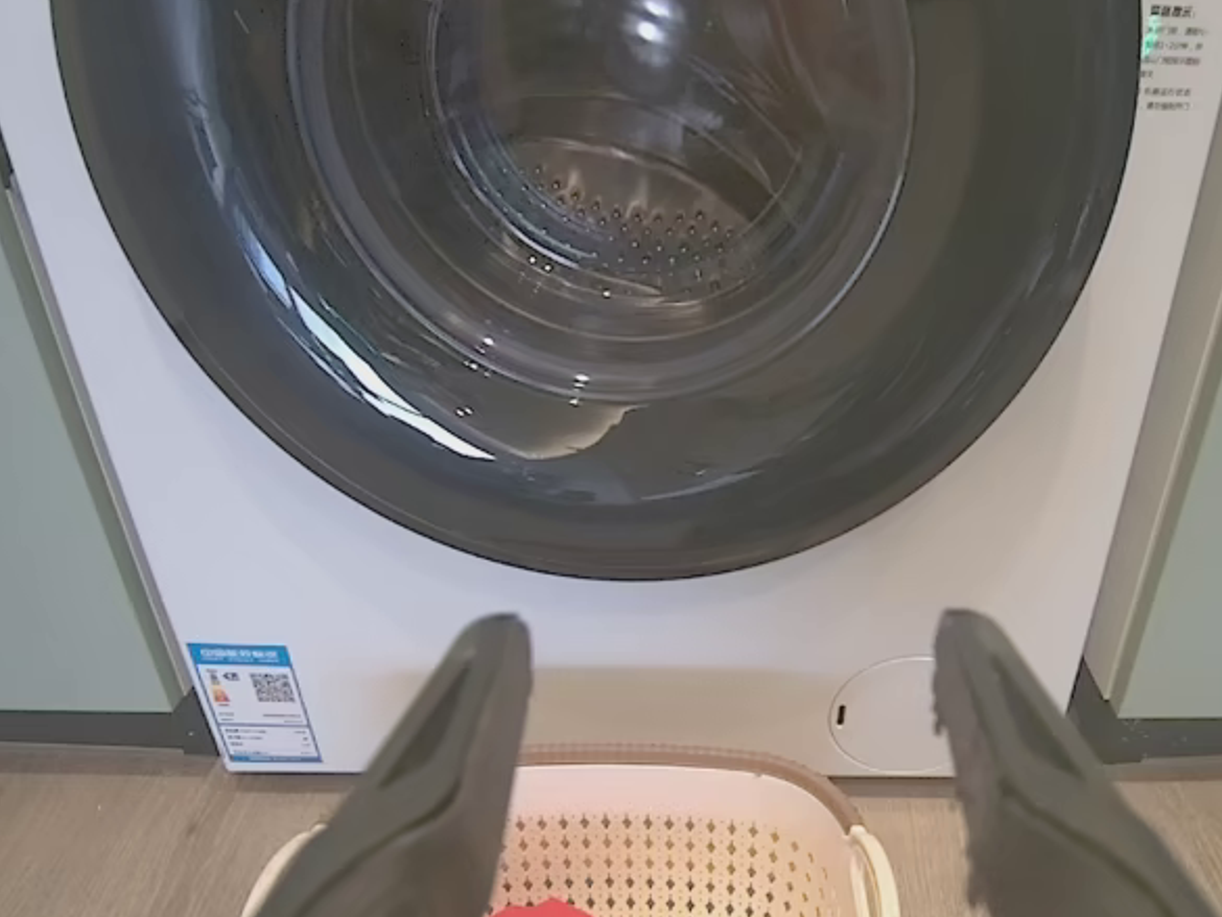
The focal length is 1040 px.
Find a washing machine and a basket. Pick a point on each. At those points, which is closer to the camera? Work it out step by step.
Washing machine: pixel (606, 136), depth ≈ 51.9 cm
Basket: pixel (709, 847), depth ≈ 60.6 cm
Comparison: 51.9 < 60.6
Answer: washing machine
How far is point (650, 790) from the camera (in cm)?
59.4
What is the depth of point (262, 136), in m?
0.501
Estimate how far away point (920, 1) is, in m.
0.458
